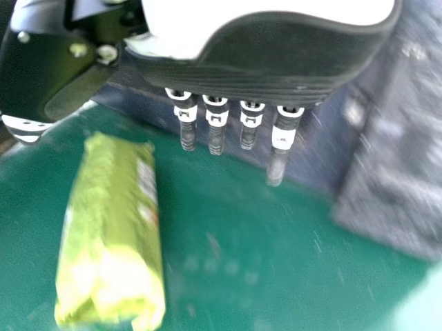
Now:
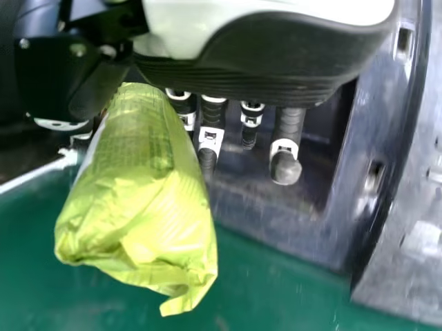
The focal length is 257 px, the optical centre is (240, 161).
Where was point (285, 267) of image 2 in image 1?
[277, 188]
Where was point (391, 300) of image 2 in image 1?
[370, 226]
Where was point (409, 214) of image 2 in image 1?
[386, 150]
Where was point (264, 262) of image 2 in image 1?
[258, 183]
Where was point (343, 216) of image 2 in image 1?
[329, 143]
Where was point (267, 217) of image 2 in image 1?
[260, 142]
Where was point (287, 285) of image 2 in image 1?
[277, 205]
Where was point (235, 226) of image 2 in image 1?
[232, 151]
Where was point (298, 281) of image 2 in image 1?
[288, 201]
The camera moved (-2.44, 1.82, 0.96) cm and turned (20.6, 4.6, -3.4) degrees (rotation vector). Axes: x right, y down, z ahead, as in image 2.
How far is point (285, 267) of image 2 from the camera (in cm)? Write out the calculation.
In image 1: (277, 188)
Lens distortion: too large to triangulate
Depth by eye ≈ 19.3 cm
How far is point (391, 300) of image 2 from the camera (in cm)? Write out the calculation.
In image 1: (370, 226)
Lens distortion: too large to triangulate
Depth by eye ≈ 14.0 cm
